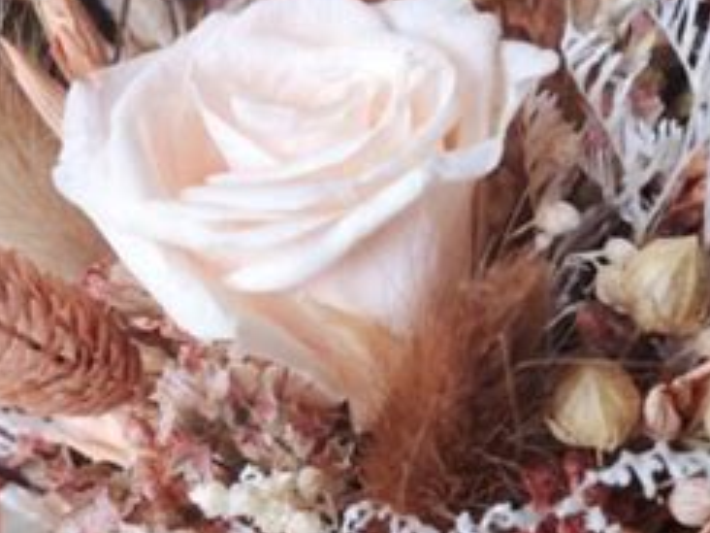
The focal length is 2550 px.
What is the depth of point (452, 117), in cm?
28.5
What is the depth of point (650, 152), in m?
0.296
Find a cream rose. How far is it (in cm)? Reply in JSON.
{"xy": [304, 167], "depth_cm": 28.5}
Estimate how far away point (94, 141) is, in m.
0.292
